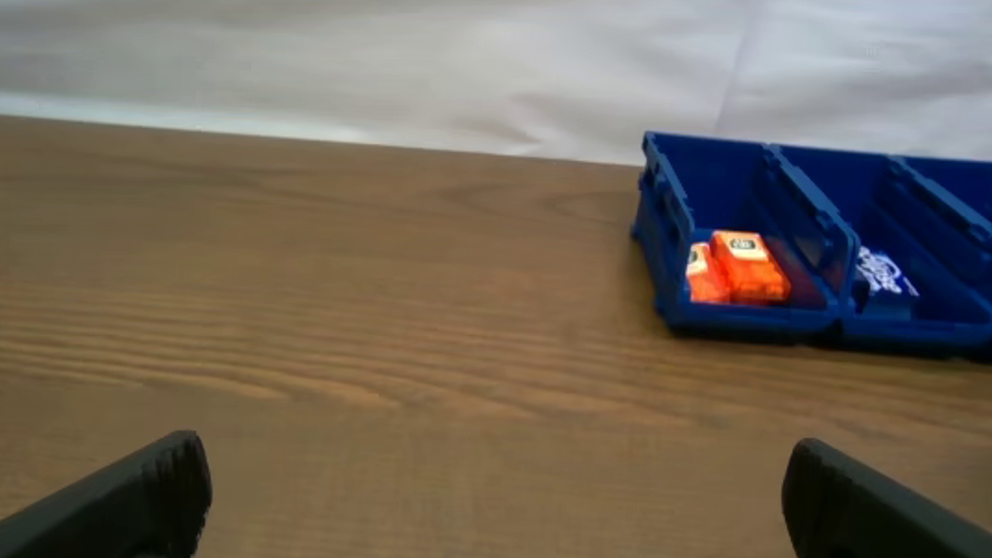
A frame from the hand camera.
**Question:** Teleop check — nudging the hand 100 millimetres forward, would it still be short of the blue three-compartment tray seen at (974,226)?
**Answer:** Yes

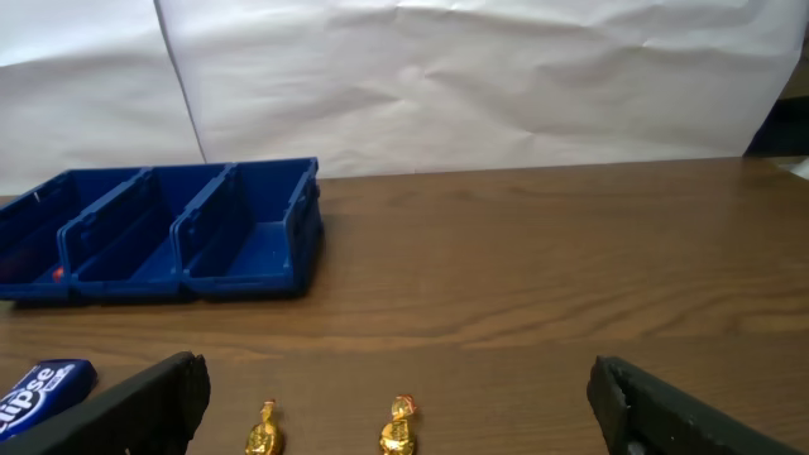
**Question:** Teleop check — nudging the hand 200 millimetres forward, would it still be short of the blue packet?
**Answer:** No

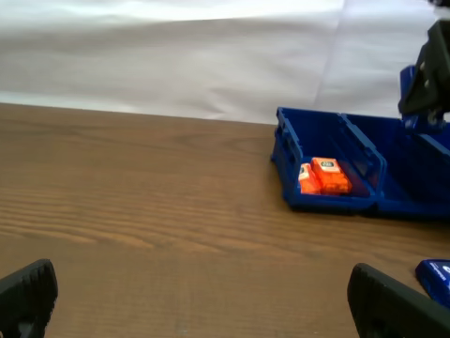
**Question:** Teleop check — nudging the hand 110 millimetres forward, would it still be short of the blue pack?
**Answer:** Yes

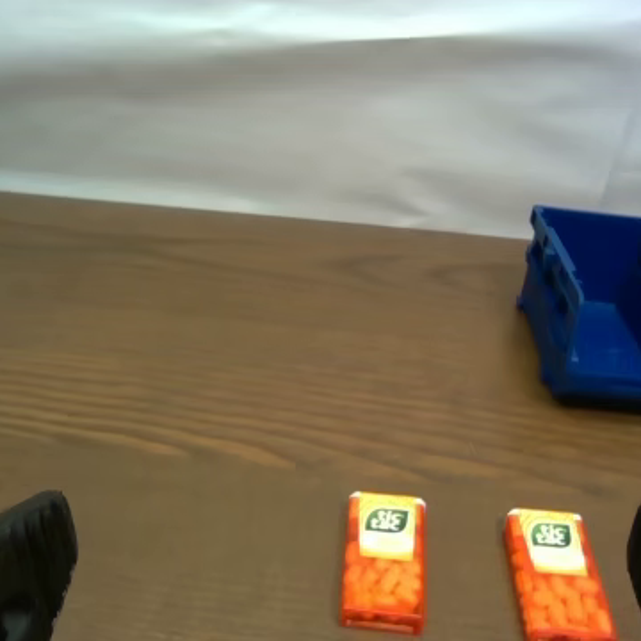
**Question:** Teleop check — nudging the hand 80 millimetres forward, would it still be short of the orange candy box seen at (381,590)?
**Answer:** Yes

